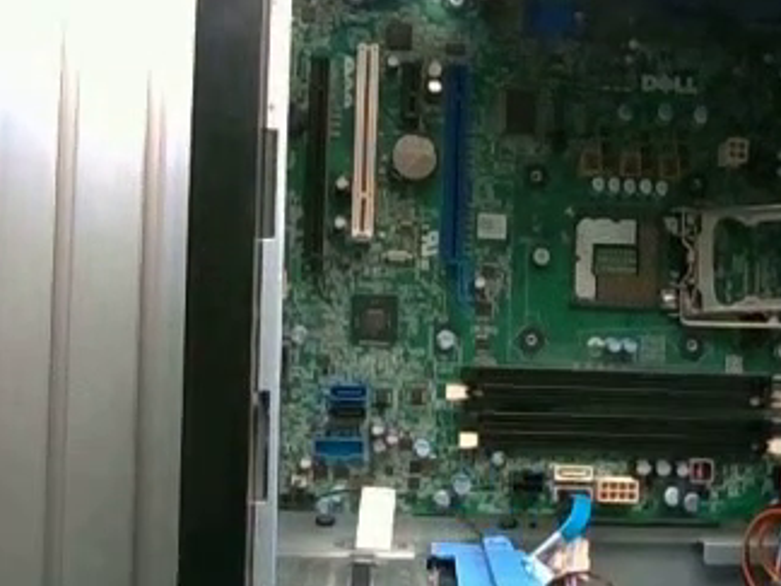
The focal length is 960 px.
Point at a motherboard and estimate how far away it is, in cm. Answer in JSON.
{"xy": [555, 259], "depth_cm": 43.7}
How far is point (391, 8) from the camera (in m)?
0.43
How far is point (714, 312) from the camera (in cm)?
43.2
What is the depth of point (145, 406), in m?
0.44
